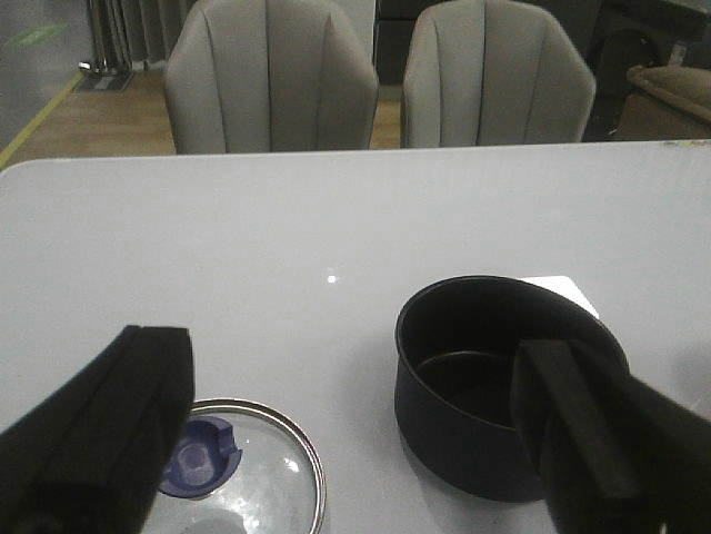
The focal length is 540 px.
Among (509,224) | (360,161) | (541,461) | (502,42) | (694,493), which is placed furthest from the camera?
(502,42)

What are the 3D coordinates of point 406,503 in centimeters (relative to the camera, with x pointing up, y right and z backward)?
(-18.7, 3.5, -39.3)

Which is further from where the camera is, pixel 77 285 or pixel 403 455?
pixel 77 285

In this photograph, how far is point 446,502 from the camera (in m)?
0.39

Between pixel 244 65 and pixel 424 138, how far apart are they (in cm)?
47.1

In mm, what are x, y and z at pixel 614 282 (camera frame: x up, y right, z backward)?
(-47, 303, -643)

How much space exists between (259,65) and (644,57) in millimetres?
1543

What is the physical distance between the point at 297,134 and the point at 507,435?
1151 millimetres

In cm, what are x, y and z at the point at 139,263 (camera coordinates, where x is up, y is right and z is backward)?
(-2.4, -25.1, -63.3)

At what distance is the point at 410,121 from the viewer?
1.31 m

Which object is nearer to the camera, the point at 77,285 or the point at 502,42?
the point at 77,285

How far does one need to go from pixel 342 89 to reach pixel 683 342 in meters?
0.95

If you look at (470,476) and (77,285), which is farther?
(77,285)

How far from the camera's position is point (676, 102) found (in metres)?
1.68

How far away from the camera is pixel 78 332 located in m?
0.53

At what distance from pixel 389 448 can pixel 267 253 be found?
0.31 m

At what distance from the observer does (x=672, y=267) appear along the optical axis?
2.219 feet

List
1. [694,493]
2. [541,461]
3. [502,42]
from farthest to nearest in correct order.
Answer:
1. [502,42]
2. [541,461]
3. [694,493]

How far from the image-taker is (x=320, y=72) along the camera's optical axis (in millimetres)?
1324

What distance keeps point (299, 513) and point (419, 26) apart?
3.959 feet

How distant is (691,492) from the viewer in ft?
0.22

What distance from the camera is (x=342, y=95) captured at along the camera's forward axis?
1.31 m

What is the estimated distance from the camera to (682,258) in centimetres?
69.5
